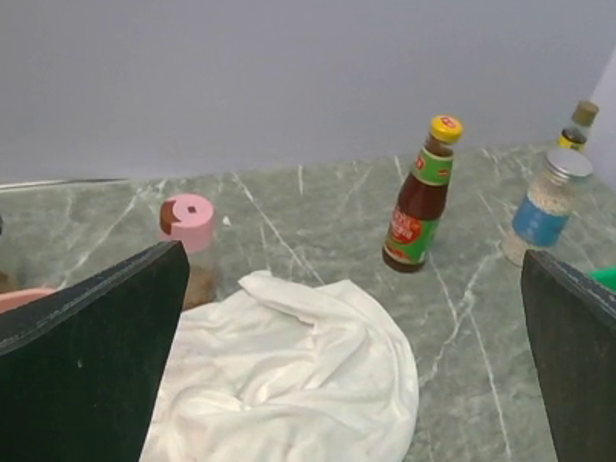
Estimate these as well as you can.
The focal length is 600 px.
Question: Estimate the distance from the camera to the spot at column 356, row 104.
Answer: 0.790 metres

Question: For this image, determine the depth of the white cloth @ column 280, row 392.
Answer: 0.533 metres

Question: For my depth test, please say which of the spot at column 2, row 46 and the spot at column 569, row 325 is the farther object.
Answer: The spot at column 2, row 46

Question: Any idea how far the white cloth @ column 280, row 392 is from the spot at column 509, row 461?
Answer: 0.214 metres

